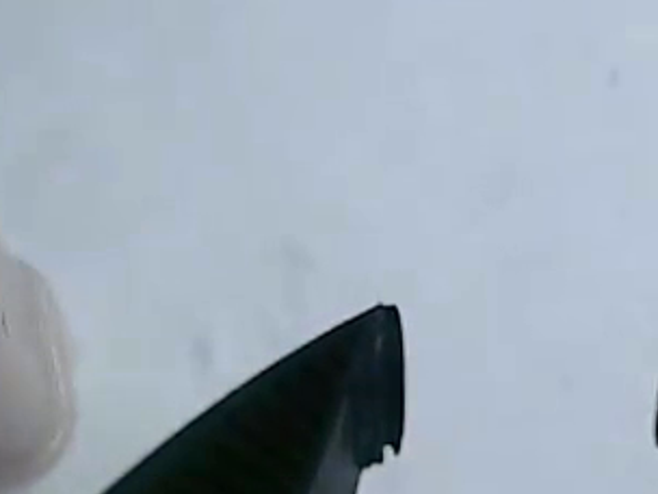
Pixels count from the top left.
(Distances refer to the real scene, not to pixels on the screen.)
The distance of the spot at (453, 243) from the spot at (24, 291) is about 131 mm.
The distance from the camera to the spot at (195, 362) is 311 mm.
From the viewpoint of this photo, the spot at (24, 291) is 307 mm away.
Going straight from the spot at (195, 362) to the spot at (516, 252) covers 107 mm.
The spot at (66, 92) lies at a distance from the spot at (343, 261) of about 120 mm.
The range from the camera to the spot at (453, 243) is 322 mm.
